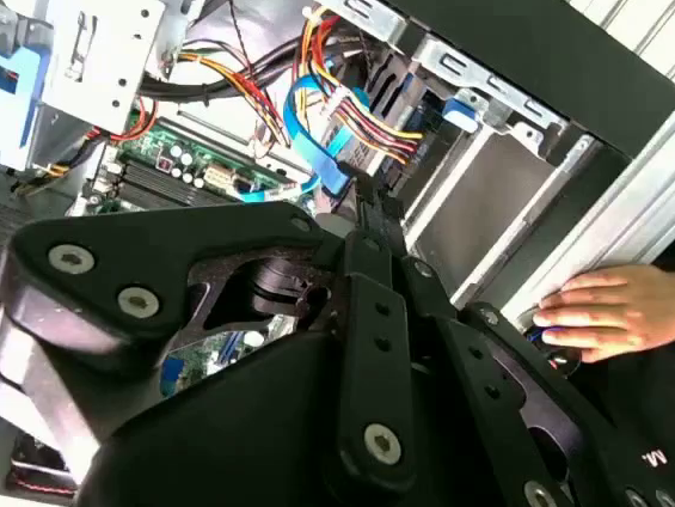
- I'd like the distance from the camera to the spot at (637,415). Give it in m. Just the number.
= 0.623
- Looking at this photo, would you say the spot at (619,315) is nearer to the camera than the spot at (519,10)? (yes/no)
= No
- Is it the spot at (16,263) or the spot at (534,124) that's farther from the camera?
= spot at (534,124)
